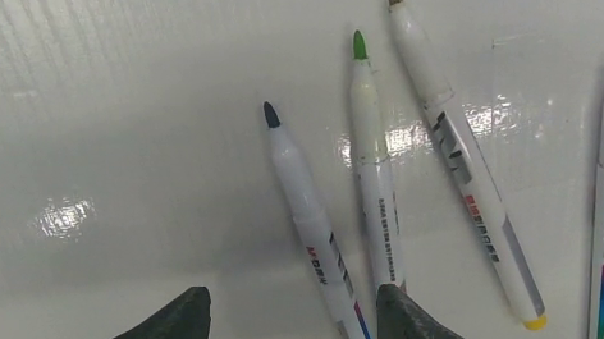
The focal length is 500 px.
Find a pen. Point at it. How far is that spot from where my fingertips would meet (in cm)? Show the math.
Where the fingertips would meet: pixel (292, 295), depth ≈ 14.8 cm
Pen: pixel (454, 136), depth ≈ 14.3 cm
Ahead = object depth − fingertip depth = 14.3 − 14.8 = -0.5 cm
Right of the fingertips ≈ 4.7 cm
Down from the fingertips ≈ -4.6 cm
Straight-line distance = √(ahead² + right² + down²) = √((-0.5)² + 4.7² + (-4.6)²) = 6.6 cm
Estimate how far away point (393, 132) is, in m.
0.147
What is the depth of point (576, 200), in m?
0.170
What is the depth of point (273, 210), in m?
0.153
